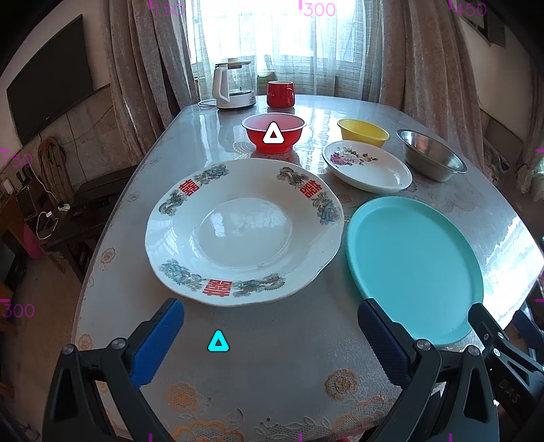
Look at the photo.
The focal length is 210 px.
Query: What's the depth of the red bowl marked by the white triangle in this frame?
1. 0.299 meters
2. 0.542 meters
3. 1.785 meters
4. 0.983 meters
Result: 1
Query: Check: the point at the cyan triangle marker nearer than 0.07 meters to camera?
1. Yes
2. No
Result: 2
